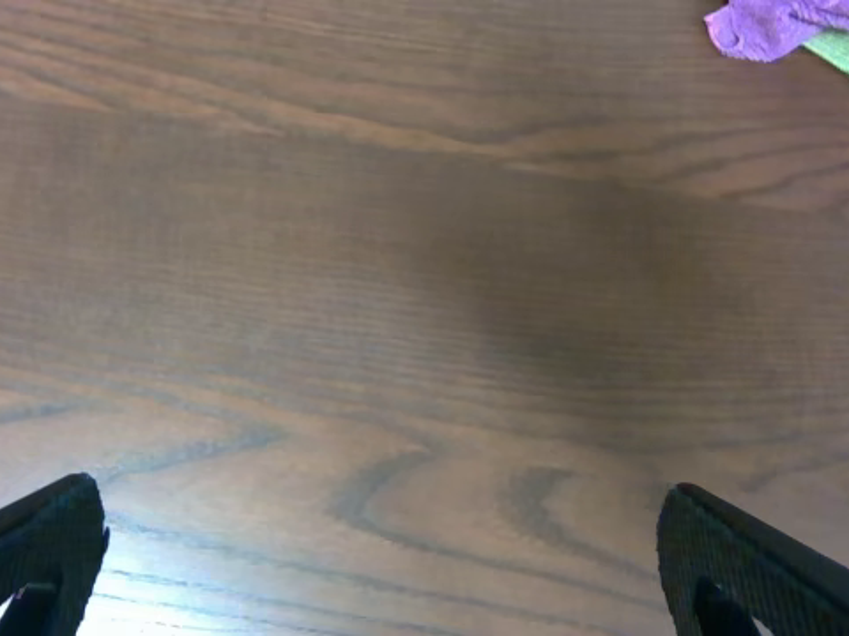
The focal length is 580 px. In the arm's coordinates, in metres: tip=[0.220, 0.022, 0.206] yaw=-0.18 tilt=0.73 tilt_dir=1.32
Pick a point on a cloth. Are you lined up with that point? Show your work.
Cloth: pixel (759, 27)
Going straight down, the gripper lands at: (351, 502)
Offset right in the picture ≈ 0.266 m
Offset up in the picture ≈ 0.301 m
Picture right, in the arm's axes = (cos(yaw), sin(yaw)) = (cos(-0.18), sin(-0.18)) = (0.984, -0.179)
Picture up, in the arm's axes = (-sin(yaw), cos(yaw)) = (0.179, 0.984)
Move = offset right × picture right + offset up × picture up = 0.266 × (0.984, -0.179) + 0.301 × (0.179, 0.984) = (0.316, 0.249) m
Goal = tip + move = (0.220, 0.022) + (0.316, 0.249) = (0.536, 0.271) m
Length of the move = √(0.316² + 0.249²) = 0.402 m
Lined up (within 0.02 m)? 0.402 ≥ 0.02, so no
